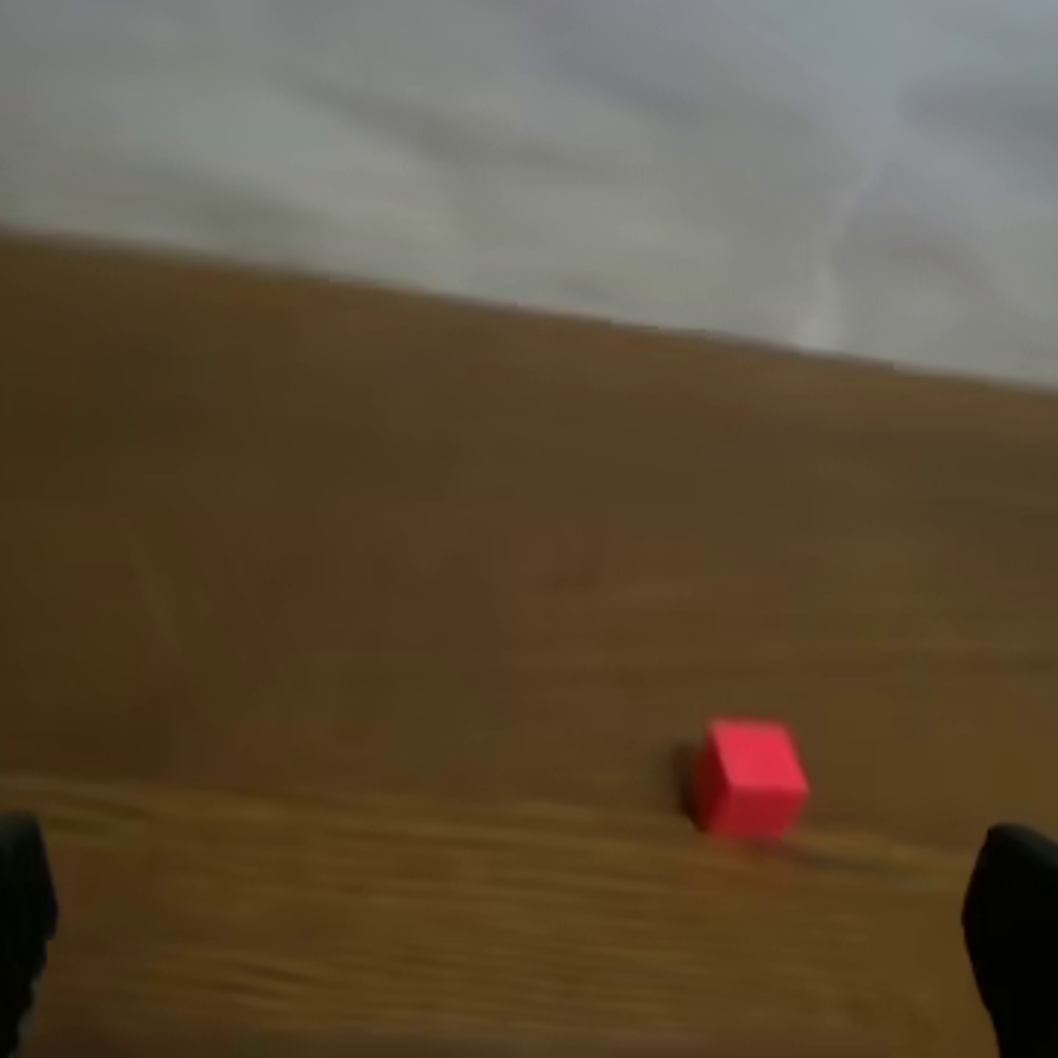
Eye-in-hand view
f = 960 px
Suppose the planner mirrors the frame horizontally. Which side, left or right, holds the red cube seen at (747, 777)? Left
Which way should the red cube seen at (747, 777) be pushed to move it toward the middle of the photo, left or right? Left
